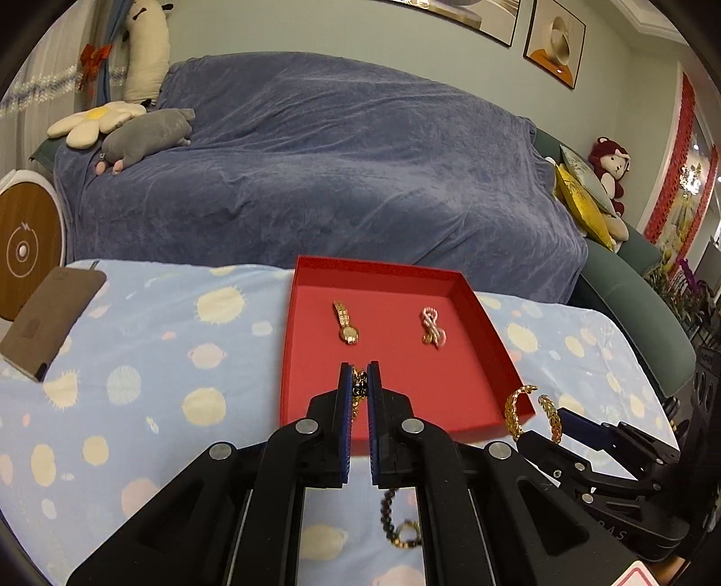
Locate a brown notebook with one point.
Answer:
(52, 316)

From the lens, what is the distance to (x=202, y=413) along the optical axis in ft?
0.706

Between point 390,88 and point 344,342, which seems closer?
point 344,342

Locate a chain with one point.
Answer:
[358, 383]

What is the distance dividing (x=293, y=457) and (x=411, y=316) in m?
0.328

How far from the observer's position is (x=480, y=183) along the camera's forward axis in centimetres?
103.1

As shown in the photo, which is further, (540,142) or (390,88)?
(540,142)

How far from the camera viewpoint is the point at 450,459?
2.45 inches

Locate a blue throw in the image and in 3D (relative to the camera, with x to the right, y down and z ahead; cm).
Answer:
[316,149], at (-17.8, -59.2, 95.3)

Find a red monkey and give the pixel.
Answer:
(609, 168)

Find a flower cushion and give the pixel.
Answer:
[93, 121]

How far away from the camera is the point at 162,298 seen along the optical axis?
0.988 feet

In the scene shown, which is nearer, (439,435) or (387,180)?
(439,435)

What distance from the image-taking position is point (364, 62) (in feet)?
3.340

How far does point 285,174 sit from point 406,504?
2.722 ft

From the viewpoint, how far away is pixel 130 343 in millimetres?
240

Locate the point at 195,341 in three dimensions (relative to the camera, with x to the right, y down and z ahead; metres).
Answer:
(-0.187, 0.044, 0.272)

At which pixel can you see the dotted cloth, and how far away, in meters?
(158, 361), 0.238 meters

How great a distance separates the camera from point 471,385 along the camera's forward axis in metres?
0.305

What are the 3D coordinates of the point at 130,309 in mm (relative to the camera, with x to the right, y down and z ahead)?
(-304, 8, 273)

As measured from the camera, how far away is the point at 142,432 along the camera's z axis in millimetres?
178

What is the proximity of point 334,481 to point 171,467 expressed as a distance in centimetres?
20.7

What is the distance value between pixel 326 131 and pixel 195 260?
69.3cm
